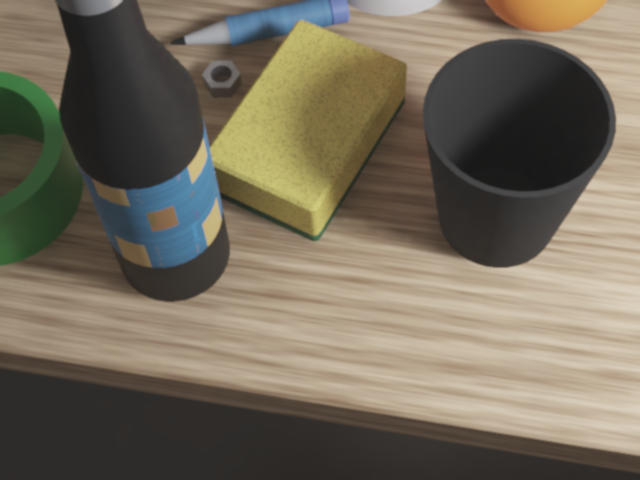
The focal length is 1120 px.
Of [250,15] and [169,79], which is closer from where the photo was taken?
[169,79]

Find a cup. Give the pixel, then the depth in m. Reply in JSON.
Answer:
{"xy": [513, 144], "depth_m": 0.600}

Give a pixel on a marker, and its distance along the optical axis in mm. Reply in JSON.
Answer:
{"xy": [268, 23], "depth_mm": 656}

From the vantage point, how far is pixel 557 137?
57.6cm

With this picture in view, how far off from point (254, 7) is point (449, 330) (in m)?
0.241

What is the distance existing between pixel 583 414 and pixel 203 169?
0.731 feet

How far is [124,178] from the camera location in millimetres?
480

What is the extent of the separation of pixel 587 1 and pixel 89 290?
0.315 meters

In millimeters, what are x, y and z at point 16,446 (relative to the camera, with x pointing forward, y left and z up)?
(1508, 410, -279)

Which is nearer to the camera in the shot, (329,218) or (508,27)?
(329,218)

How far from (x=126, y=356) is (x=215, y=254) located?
7.0 cm

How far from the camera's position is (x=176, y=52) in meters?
0.668

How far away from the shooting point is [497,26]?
67.0 centimetres

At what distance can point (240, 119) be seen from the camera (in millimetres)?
600

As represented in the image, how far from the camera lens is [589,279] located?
0.588m

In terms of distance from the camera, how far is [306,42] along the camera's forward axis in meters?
0.623

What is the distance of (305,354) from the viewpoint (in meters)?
0.573

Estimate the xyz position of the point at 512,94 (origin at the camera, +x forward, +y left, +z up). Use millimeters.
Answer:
(571, -98, 74)
